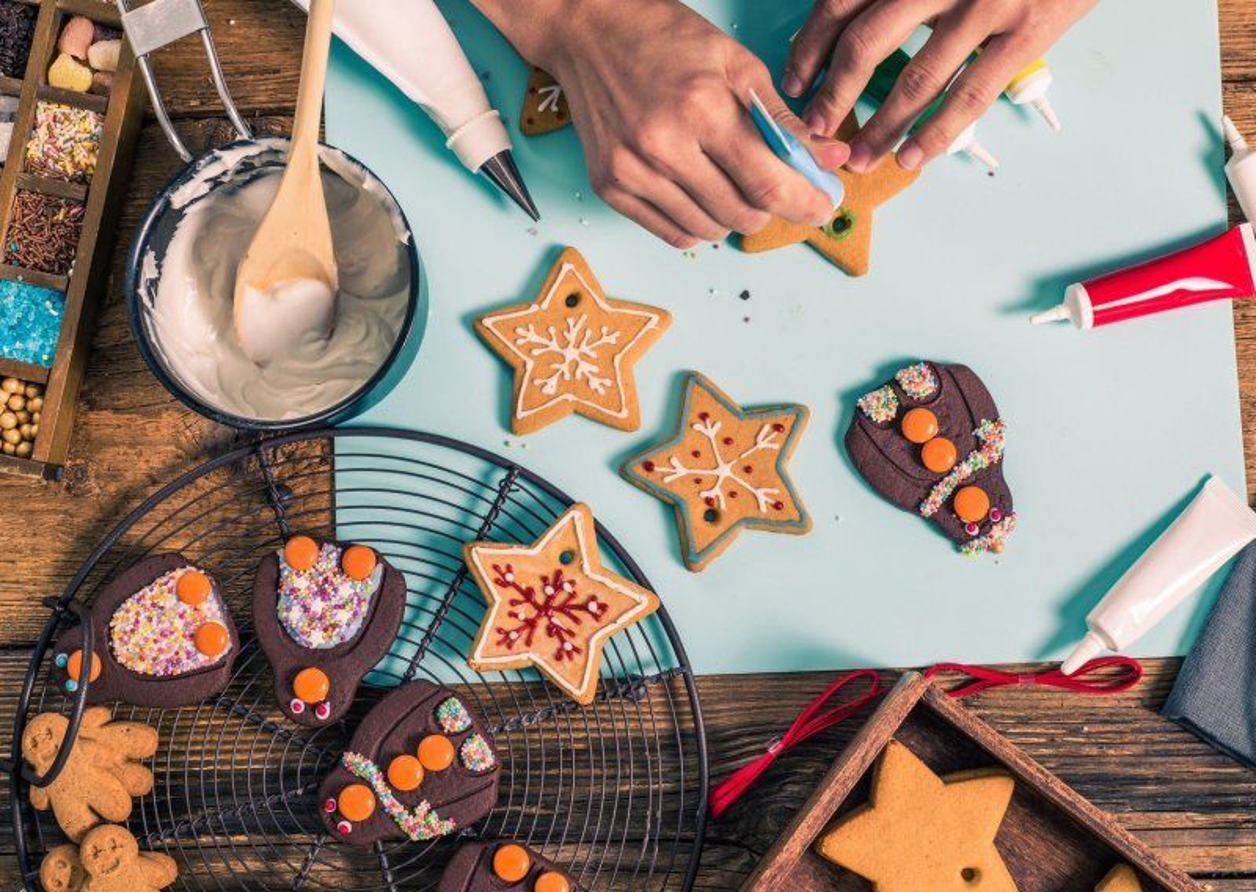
Tell me if the chocolate cookie seen at (938, 453) would slide into a 120 mm opening without touching the sides.
[A] No
[B] Yes
B
width check, the gingerbread star cookie seen at (553, 605) vs 50 mm: is it wider
[A] Yes
[B] No
A
Estimate how far the chocolate cookie seen at (938, 453) lies from the chocolate cookie with sprinkles seen at (324, 622) in the physical scene.
[A] 279 mm
[B] 154 mm
A
Find the distance between the chocolate cookie seen at (938, 453) and the camera.
[A] 767 mm
[B] 1099 mm
[C] 1575 mm
A
What's the chocolate cookie with sprinkles seen at (324, 622)'s width?
[A] 18 mm
[B] 118 mm
[C] 33 mm
[D] 63 mm
D
How far into the scene is the gingerbread star cookie seen at (553, 605), counting from the camera?
[A] 476 mm
[B] 755 mm
B
Report the depth value at the chocolate cookie with sprinkles seen at (324, 622).
[A] 1294 mm
[B] 2257 mm
[C] 3936 mm
[D] 742 mm
D
